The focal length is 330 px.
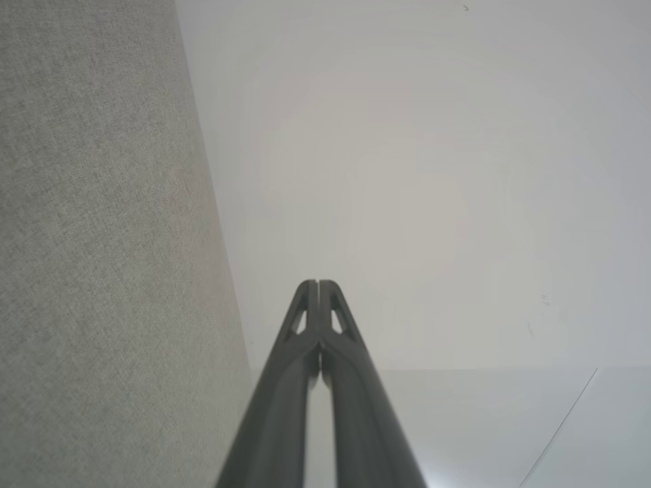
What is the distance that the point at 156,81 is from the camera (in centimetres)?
25.6

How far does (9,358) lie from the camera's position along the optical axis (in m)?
0.139

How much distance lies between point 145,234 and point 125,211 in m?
0.026

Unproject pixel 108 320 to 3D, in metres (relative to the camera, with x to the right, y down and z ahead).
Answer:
(-0.131, 0.046, 0.198)

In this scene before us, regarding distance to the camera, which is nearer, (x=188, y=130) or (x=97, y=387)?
(x=97, y=387)

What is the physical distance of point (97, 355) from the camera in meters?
0.189

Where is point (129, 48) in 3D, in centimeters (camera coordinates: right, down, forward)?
(-13.6, -13.6, 22.2)

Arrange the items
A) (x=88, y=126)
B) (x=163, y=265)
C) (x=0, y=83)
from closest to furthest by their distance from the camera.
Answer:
(x=0, y=83), (x=88, y=126), (x=163, y=265)

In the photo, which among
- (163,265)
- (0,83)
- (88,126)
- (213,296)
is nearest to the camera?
(0,83)

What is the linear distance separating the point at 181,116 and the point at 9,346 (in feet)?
0.742

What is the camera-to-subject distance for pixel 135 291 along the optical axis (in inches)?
8.81

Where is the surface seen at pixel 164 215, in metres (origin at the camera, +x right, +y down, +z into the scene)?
(-0.128, -0.023, 0.263)

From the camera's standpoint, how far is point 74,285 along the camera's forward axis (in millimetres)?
173

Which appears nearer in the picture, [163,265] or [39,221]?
[39,221]

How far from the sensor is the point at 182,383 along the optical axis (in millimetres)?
284

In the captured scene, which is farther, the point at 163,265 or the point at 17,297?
the point at 163,265

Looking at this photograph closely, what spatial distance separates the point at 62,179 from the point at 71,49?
0.238 ft

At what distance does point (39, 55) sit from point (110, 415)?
0.202 metres

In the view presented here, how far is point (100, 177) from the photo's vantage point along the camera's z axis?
19.2 cm

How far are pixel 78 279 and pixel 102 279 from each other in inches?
0.65

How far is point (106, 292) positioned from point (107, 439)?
0.089 meters

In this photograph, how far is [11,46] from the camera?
13.6 cm

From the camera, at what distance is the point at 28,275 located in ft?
0.485
